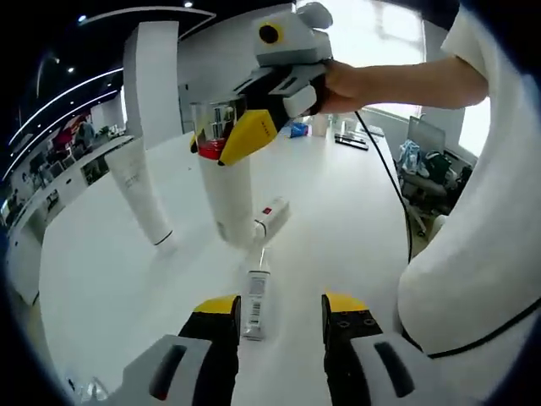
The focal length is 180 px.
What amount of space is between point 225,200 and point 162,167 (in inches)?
21.45

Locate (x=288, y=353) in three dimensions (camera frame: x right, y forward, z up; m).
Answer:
(0.011, 0.154, -0.152)

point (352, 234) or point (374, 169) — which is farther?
point (374, 169)

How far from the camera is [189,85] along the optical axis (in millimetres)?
2308

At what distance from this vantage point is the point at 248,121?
11.3cm

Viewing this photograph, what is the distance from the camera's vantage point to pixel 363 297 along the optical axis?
205 mm

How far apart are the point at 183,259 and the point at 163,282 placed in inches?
2.03

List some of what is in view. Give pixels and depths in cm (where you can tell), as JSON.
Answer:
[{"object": "white tube", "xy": [145, 196], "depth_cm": 19.3}, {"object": "clear bottle", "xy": [256, 298]}, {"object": "tabletop", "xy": [338, 220], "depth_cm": 32.6}]

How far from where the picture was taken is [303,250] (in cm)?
27.0

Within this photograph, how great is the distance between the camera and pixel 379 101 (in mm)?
169

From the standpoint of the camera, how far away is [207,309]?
8.1cm

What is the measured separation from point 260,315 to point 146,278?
0.635ft

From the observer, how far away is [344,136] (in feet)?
2.69

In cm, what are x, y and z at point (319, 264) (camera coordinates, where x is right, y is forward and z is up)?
(6.1, 25.1, -7.3)

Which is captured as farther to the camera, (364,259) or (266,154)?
(266,154)

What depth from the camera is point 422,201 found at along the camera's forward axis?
1.21m

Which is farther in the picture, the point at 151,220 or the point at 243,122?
the point at 151,220

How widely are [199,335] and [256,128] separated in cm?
12.9
